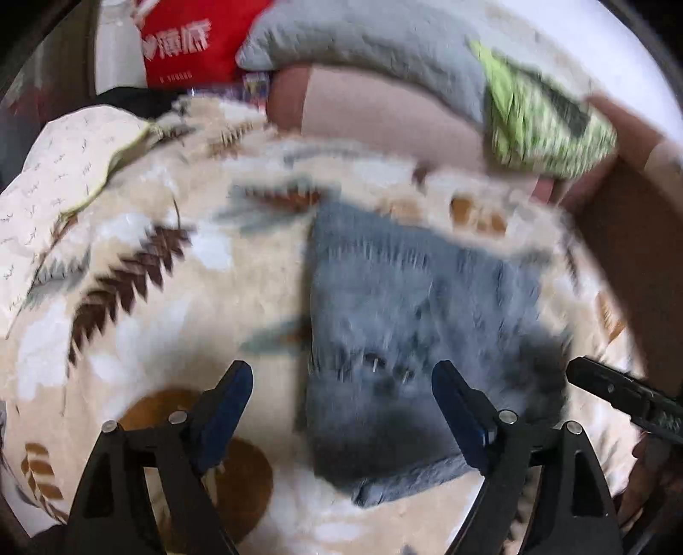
How much distance separates the camera from point (x=291, y=316)?
=> It's roughly 8.1 inches from the lens.
Of the two, point (x=409, y=460) and point (x=206, y=288), which is closest to the camera?
=> Point (x=409, y=460) is closest.
Calculate the distance from the folded pants at (x=406, y=341) to the leaf blanket at (x=179, y=299).
=> roughly 7.2 inches
How far is the leaf blanket at (x=179, y=299) from me, looking through this camera?
=> Roughly 7.5 inches from the viewpoint.
What depth would a depth sensor at the camera report for the folded pants at (x=406, y=341)?
=> The depth is 6.8 inches.
